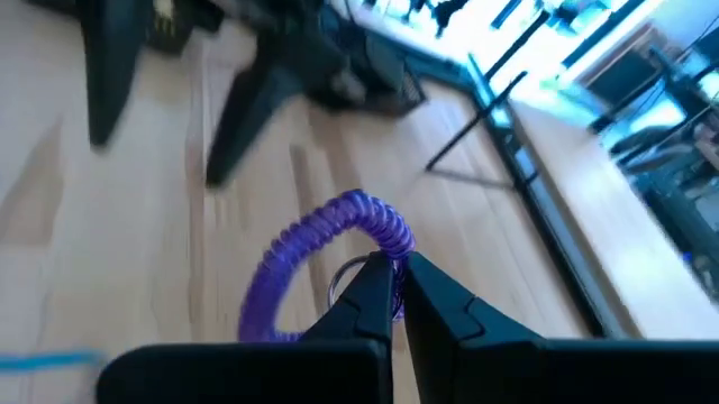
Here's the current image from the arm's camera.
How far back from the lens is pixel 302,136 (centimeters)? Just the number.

41.8

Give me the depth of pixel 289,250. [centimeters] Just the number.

10.2

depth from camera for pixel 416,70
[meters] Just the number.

0.650

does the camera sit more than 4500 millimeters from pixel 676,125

no

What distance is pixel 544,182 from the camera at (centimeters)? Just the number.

35.8

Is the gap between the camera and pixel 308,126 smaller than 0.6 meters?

yes

